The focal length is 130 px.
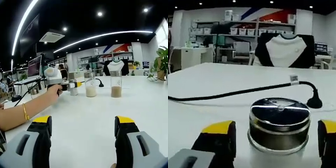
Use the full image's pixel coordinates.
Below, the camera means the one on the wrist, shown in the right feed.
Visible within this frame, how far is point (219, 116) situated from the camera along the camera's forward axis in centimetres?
24.3

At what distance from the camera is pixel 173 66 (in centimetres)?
288.3

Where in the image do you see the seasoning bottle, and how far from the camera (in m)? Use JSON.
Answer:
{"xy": [278, 143], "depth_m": 0.076}

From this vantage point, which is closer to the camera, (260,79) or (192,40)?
(260,79)

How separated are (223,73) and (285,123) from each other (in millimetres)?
549

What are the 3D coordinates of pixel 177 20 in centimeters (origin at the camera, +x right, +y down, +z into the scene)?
(-352.6, -257.1, 464.2)

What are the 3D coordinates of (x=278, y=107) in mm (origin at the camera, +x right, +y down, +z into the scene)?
(19, 17, 91)

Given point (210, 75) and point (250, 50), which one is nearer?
point (210, 75)

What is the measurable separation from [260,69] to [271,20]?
4580 mm

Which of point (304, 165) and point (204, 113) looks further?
point (204, 113)

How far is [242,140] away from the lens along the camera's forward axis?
0.179m

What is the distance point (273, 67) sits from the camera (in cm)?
82.6

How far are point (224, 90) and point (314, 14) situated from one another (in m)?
5.464

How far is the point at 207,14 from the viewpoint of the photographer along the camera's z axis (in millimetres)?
4797

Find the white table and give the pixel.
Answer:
[169,121]

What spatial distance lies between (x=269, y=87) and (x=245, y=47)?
419.6 cm

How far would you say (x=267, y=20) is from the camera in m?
4.603

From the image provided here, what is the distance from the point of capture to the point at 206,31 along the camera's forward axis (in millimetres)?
4744

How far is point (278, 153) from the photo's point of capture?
0.260 feet
